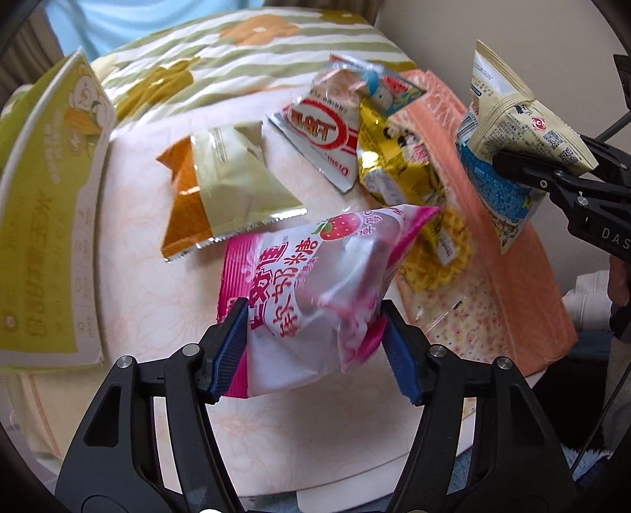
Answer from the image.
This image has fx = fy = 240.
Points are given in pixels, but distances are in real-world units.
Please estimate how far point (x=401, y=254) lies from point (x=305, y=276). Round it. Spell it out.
Four centimetres.
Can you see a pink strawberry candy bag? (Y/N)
Y.
